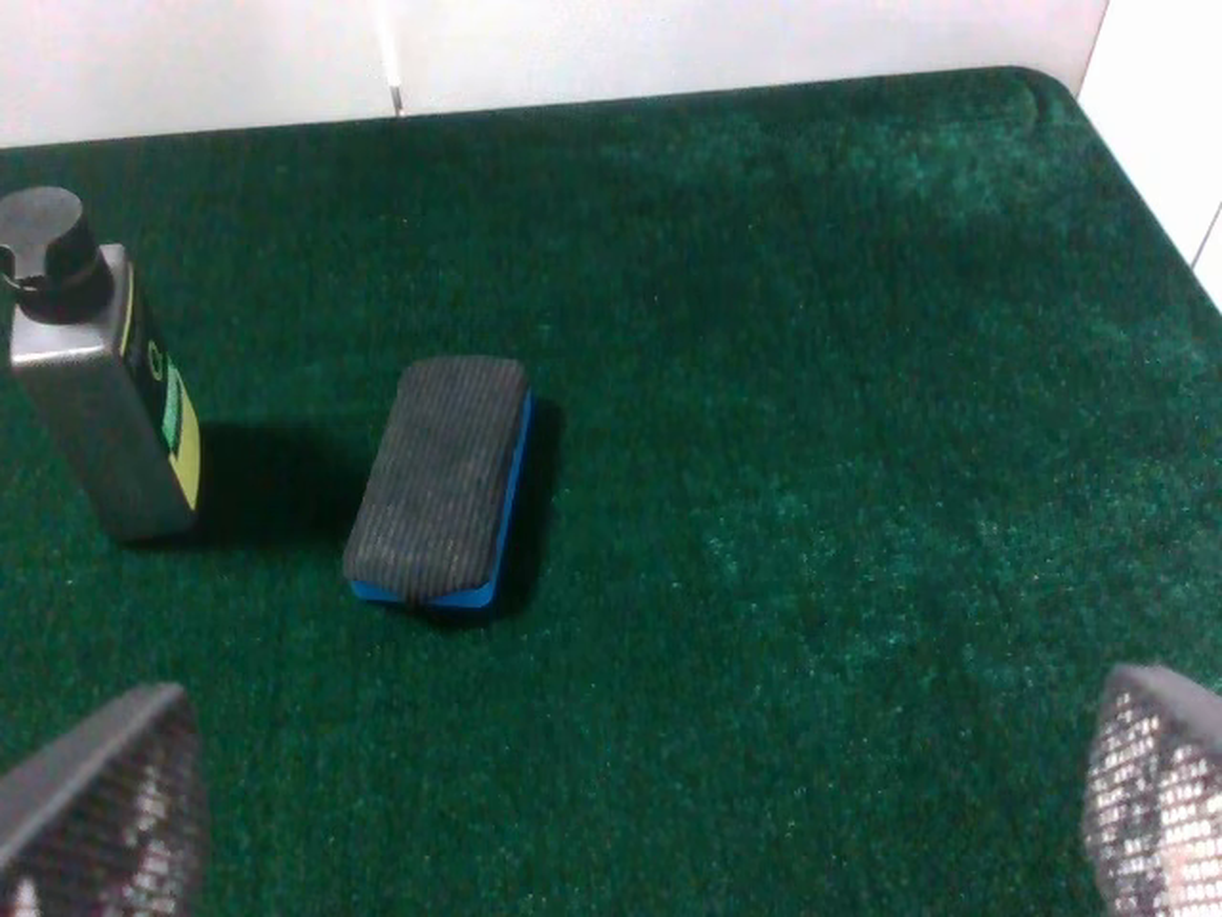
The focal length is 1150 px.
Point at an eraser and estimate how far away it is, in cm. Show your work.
Position in the image: (430, 530)
Endpoints: (373, 467), (511, 494)
Apparent size = sqrt((511 - 373)^2 + (494 - 467)^2) = 141 px
Physical size: about 5.6 cm
Distance = focal length * physical size / apparent size = 1150 * 5.6 / 141 = 45.7 cm
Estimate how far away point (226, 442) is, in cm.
49.7
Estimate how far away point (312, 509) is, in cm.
47.3
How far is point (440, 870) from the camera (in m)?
0.376
